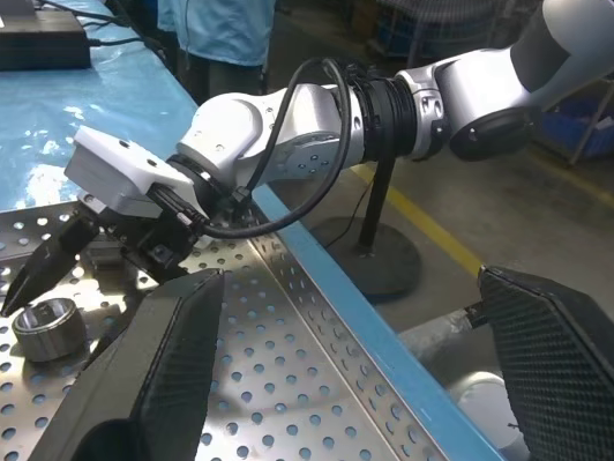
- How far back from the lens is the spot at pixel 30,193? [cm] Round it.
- About 38 centimeters from the camera.
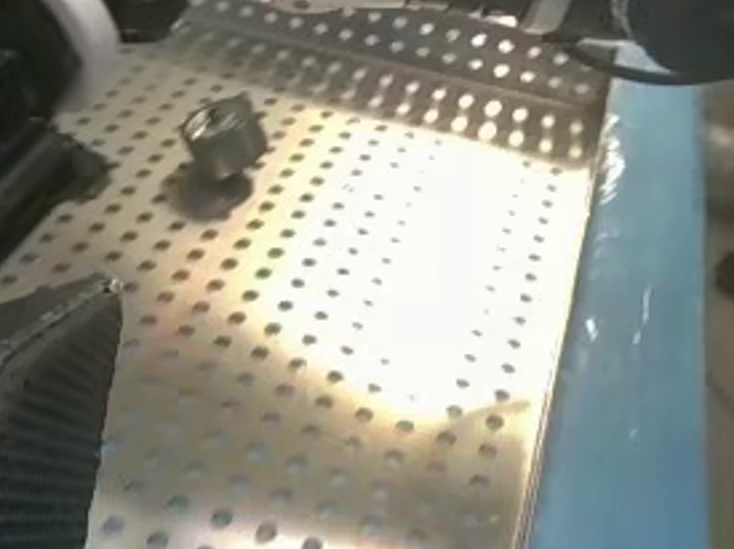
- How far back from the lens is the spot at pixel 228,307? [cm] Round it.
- About 40 centimeters from the camera.
